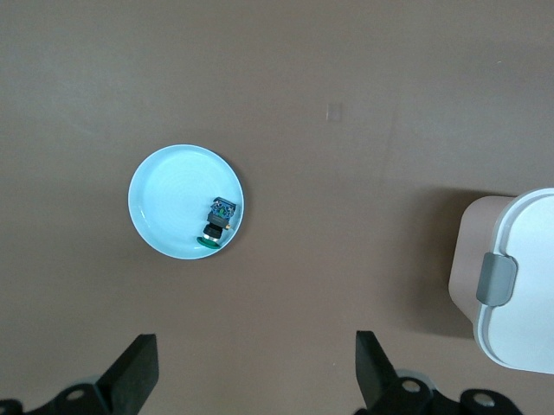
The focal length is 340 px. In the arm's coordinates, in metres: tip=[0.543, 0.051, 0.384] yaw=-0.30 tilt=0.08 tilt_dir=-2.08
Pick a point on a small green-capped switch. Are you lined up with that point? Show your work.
Small green-capped switch: at (218, 226)
Going straight down, the gripper lands at: (277, 209)
Error right in the picture ≈ -0.093 m
Error up in the picture ≈ -0.021 m
Picture right, in the arm's axes = (cos(yaw), sin(yaw)) = (cos(-0.30), sin(-0.30)) = (0.955, -0.296)
Picture up, in the arm's axes = (-sin(yaw), cos(yaw)) = (0.296, 0.955)
Move = error right × picture right + error up × picture up = -0.093 × (0.955, -0.296) + (-0.021) × (0.296, 0.955) = (-0.095, 0.007) m
Goal = tip + move = (0.543, 0.051) + (-0.095, 0.007) = (0.448, 0.058) m
Length of the move = √((-0.095)² + 0.007²) = 0.095 m
Lined up (within 0.02 m)? 0.095 ≥ 0.02, so no
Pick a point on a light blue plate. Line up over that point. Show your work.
Light blue plate: at (174, 199)
Going straight down, the gripper lands at: (277, 209)
Error right in the picture ≈ -0.167 m
Error up in the picture ≈ 0.021 m
Picture right, in the arm's axes = (cos(yaw), sin(yaw)) = (cos(-0.30), sin(-0.30)) = (0.955, -0.296)
Picture up, in the arm's axes = (-sin(yaw), cos(yaw)) = (0.296, 0.955)
Move = error right × picture right + error up × picture up = -0.167 × (0.955, -0.296) + 0.021 × (0.296, 0.955) = (-0.153, 0.069) m
Goal = tip + move = (0.543, 0.051) + (-0.153, 0.069) = (0.390, 0.120) m
Length of the move = √((-0.153)² + 0.069²) = 0.168 m
Lined up before moving (within 0.02 m)? 0.168 ≥ 0.02, so no
